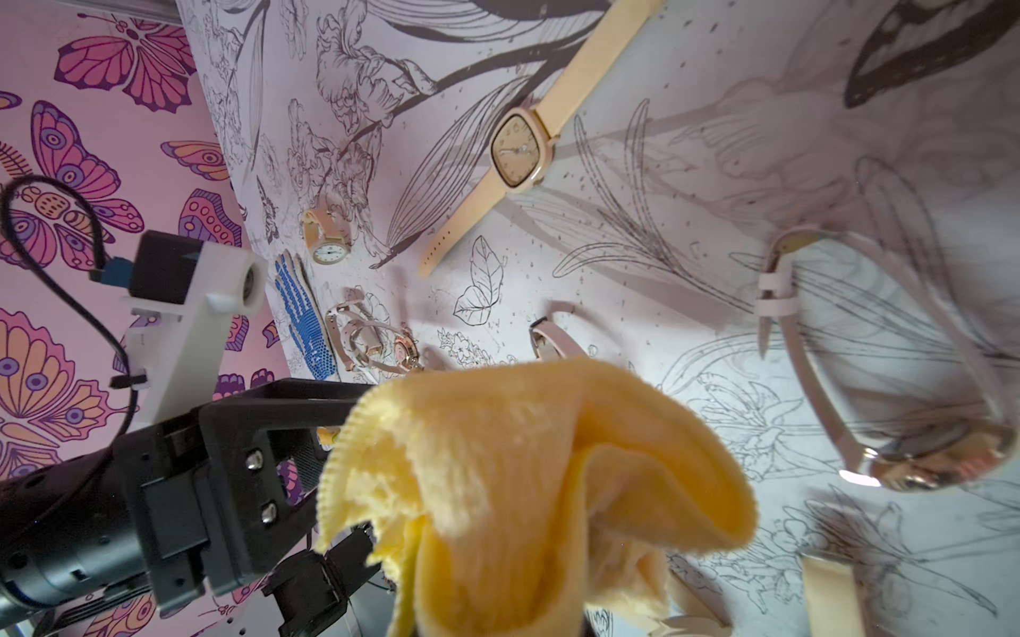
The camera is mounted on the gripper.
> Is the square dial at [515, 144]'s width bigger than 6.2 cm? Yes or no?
No
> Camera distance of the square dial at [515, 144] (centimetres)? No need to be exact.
The picture puts the square dial at [515, 144] at a depth of 18 cm.
